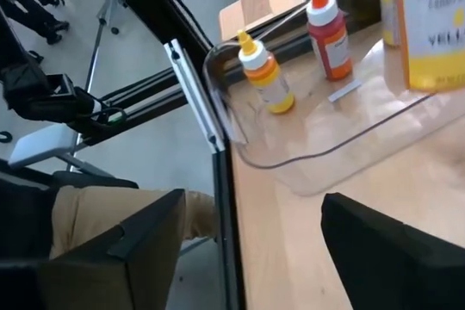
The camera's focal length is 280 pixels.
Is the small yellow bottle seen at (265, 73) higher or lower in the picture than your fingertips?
Higher

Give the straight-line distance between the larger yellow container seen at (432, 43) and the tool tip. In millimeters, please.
124 millimeters

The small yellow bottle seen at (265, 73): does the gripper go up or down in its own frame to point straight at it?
Up

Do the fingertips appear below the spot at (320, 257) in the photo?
No

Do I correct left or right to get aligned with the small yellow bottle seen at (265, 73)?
Right

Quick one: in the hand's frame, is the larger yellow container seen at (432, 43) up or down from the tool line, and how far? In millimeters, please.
Up: 59 millimeters

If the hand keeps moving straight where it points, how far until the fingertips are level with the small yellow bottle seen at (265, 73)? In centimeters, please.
21 centimeters

